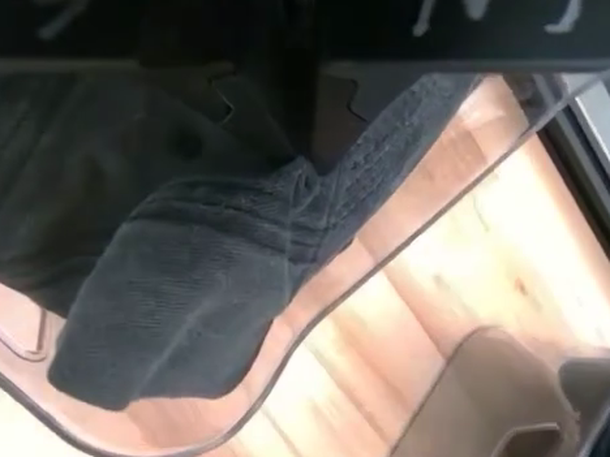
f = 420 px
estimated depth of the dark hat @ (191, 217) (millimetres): 93
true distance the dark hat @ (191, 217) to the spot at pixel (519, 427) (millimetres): 161
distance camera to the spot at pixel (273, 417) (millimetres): 219
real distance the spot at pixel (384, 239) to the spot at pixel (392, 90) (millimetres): 172
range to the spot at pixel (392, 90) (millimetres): 63
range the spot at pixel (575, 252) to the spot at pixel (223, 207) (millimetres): 253
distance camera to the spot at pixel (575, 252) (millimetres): 256
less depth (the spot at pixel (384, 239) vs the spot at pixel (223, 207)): spot at pixel (223, 207)
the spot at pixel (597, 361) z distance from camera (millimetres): 151
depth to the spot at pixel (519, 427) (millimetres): 168
